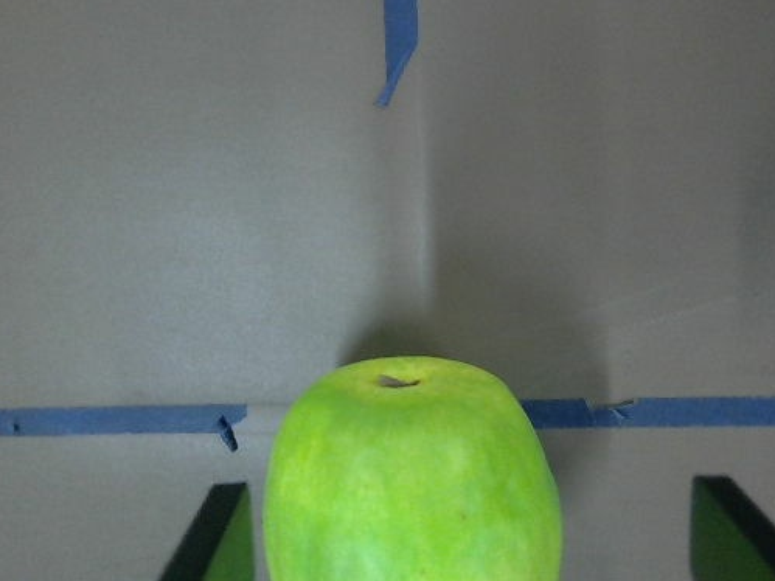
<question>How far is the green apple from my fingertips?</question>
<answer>1.3 cm</answer>
